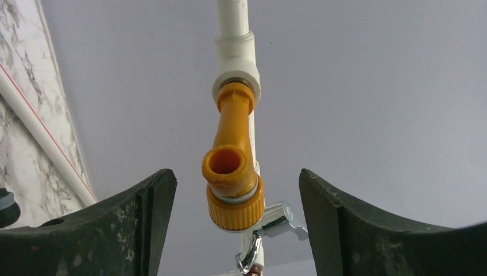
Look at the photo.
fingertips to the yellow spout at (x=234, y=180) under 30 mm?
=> no
